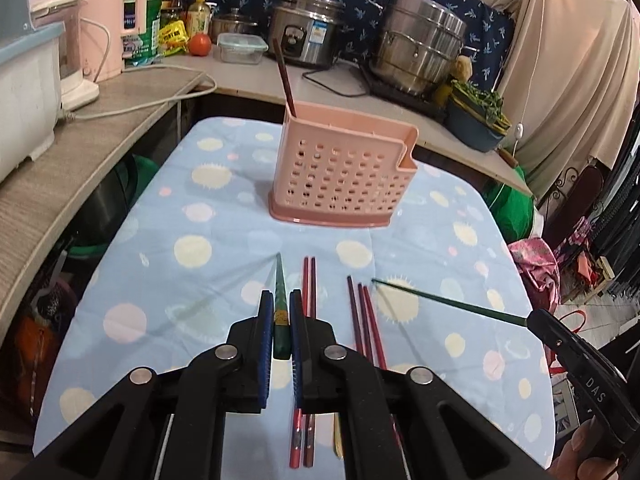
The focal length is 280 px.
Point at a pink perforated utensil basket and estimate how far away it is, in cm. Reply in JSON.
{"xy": [346, 167], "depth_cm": 31.4}
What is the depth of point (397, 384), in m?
0.063
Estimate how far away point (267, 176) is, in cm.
43.3
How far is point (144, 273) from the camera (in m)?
0.280
